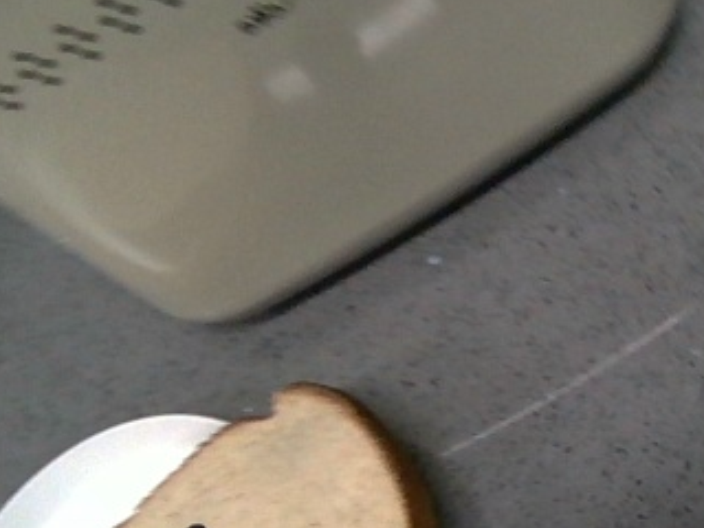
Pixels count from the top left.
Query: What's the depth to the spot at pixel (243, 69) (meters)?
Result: 0.266 meters
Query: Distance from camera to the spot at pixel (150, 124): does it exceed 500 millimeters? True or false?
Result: false
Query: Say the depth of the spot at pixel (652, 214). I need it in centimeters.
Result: 30.6 centimeters
